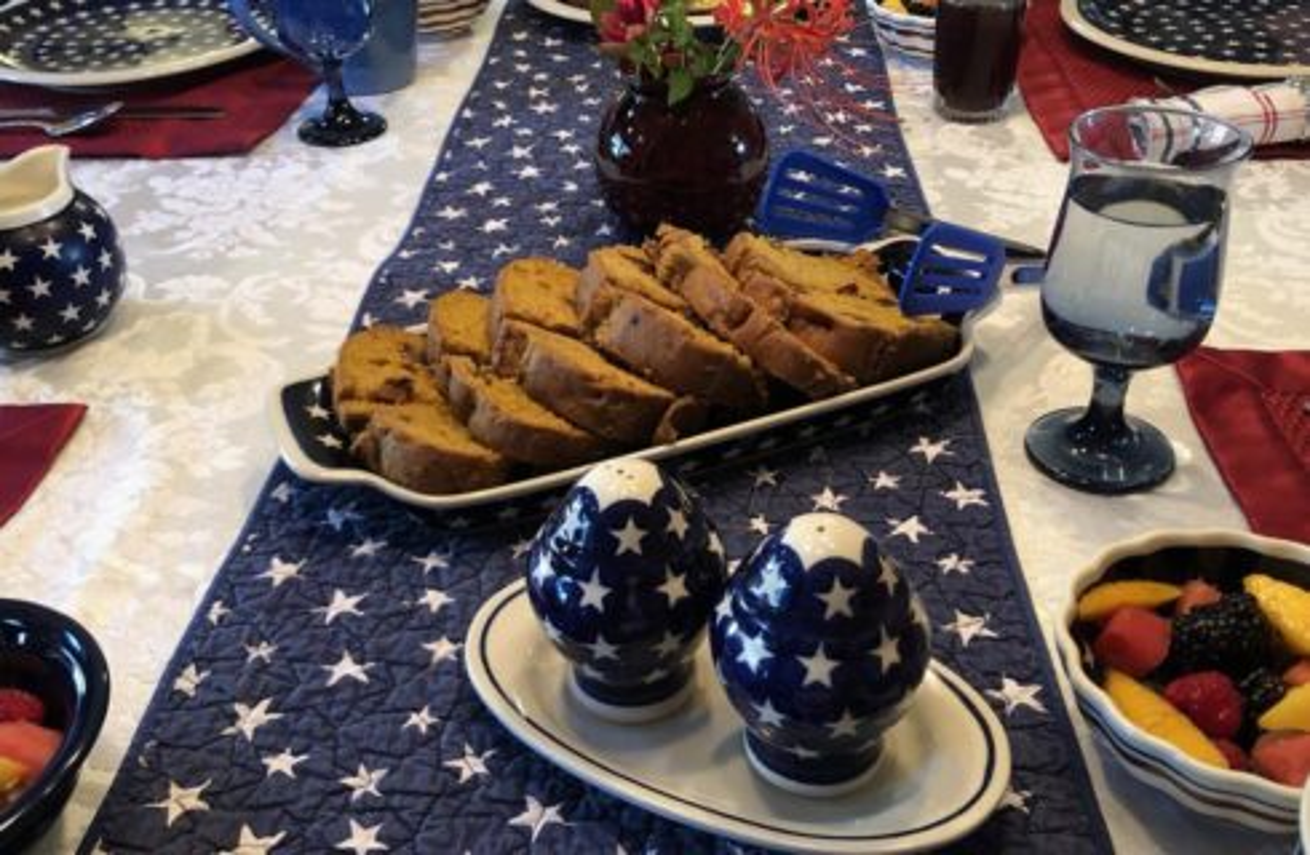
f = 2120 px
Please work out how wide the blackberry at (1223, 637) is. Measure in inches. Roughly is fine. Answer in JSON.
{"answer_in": 1}

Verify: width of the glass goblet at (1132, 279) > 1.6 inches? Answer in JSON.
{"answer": true}

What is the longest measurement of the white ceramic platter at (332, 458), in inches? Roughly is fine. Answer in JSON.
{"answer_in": 12}

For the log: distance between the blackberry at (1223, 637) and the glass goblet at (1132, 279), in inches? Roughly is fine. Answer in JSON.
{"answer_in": 7}

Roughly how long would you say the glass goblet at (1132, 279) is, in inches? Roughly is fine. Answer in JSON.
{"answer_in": 6}

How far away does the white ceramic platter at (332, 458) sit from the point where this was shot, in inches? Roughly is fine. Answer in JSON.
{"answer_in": 35}

